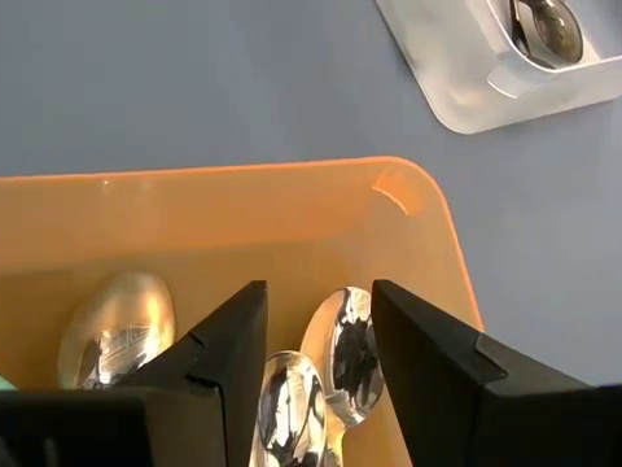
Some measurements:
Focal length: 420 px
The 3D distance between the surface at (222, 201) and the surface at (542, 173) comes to 212 mm.
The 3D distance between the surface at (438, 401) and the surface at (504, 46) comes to 178 mm.
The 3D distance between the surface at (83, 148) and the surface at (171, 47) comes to 75 mm.
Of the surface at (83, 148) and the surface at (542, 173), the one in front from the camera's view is the surface at (83, 148).
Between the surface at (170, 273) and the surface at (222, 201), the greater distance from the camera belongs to the surface at (170, 273).
